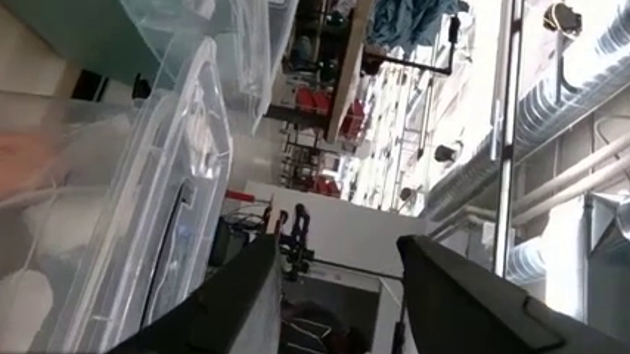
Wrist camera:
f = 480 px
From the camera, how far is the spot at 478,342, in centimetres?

Close to 7.0 cm.

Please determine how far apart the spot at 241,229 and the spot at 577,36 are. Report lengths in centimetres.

Estimated: 287.2 cm.

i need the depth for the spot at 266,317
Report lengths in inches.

About 3.0 in.

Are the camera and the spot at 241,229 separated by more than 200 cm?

Yep

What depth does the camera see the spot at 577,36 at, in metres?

Looks like 3.609 m.

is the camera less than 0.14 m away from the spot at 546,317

Yep

